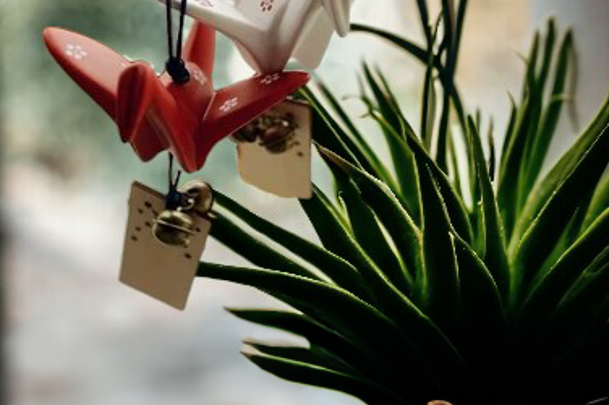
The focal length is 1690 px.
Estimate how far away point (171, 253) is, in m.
0.422
